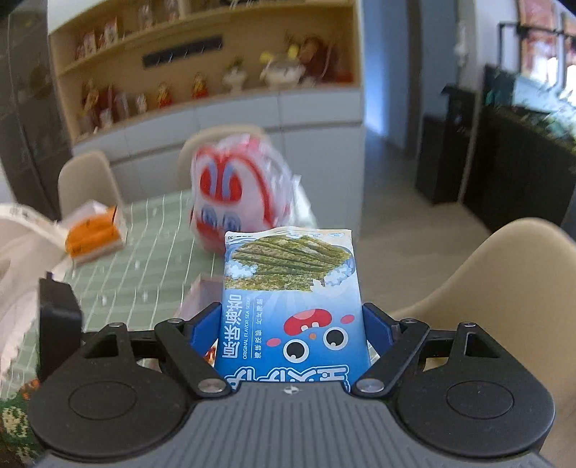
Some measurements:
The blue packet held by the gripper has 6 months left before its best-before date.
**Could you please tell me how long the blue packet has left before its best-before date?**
The blue packet has 6 months left before its best-before date.

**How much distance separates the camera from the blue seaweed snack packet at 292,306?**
roughly 121 mm

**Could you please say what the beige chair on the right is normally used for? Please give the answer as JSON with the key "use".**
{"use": "sitting on"}

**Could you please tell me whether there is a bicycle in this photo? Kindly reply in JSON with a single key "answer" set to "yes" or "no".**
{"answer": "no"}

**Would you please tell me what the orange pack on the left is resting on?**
The orange pack is resting on the table with the striped covering.

